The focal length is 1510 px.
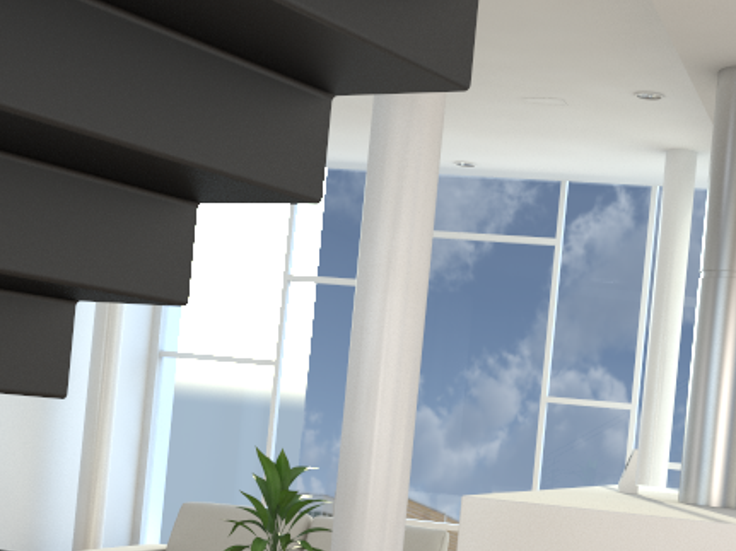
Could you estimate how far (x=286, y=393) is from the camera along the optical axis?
341 inches

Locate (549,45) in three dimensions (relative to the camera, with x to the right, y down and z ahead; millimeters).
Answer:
(649, -820, 5479)

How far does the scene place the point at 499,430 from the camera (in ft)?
27.0

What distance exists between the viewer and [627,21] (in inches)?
199

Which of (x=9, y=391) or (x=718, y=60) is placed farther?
(x=718, y=60)

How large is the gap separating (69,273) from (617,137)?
498cm

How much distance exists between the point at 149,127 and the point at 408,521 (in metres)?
6.46

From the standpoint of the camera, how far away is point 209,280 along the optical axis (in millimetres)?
8884

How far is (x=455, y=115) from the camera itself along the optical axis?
22.5ft

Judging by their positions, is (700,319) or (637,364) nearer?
(700,319)

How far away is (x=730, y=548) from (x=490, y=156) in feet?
14.7

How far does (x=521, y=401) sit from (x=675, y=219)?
1649 mm

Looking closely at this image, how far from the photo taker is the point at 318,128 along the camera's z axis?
7.65ft

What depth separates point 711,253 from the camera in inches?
182

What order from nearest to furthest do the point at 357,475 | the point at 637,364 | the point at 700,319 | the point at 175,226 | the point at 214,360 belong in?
the point at 175,226 → the point at 357,475 → the point at 700,319 → the point at 637,364 → the point at 214,360

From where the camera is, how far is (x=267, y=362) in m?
8.68

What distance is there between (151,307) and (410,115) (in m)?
5.95

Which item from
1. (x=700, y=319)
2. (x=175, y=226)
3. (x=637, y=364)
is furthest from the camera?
(x=637, y=364)

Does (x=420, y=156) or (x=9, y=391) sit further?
(x=420, y=156)

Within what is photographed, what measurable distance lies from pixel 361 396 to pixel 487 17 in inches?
97.1

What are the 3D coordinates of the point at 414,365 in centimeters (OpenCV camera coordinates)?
(9, 18, 309)

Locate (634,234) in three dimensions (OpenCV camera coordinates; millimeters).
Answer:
(1433, -224, 8121)

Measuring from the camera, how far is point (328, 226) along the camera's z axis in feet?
28.5
